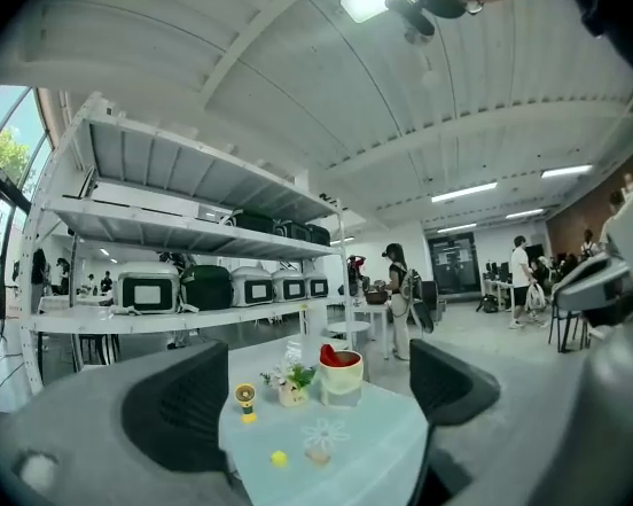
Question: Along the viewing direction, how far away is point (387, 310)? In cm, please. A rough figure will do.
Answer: around 220 cm

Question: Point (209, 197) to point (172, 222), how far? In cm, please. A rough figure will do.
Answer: around 75 cm

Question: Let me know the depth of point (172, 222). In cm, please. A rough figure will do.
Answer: around 61 cm

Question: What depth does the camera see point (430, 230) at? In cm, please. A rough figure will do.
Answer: around 475 cm

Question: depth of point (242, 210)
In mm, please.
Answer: around 1031 mm

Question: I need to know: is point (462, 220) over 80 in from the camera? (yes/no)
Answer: yes

